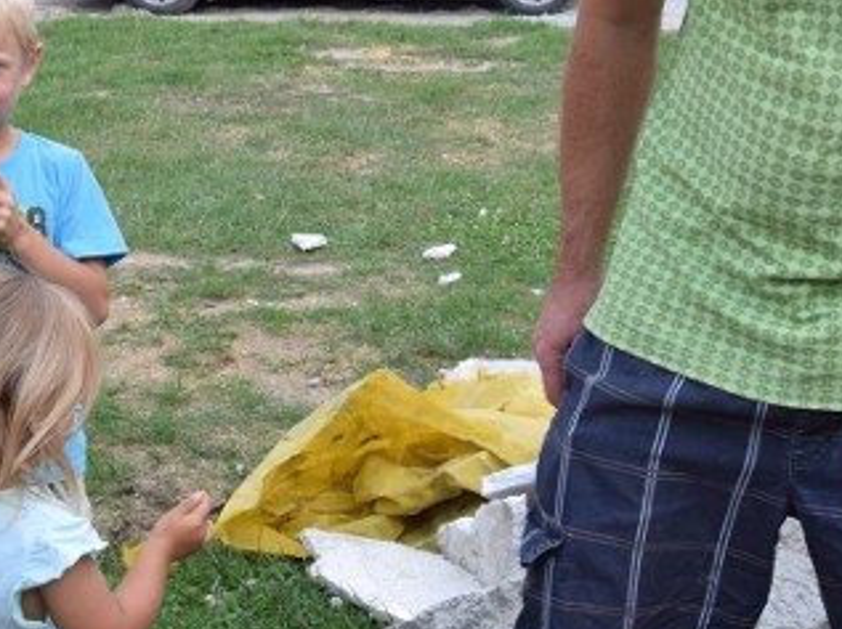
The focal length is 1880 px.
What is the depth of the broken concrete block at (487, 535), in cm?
337.5
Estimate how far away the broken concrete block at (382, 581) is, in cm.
353.9
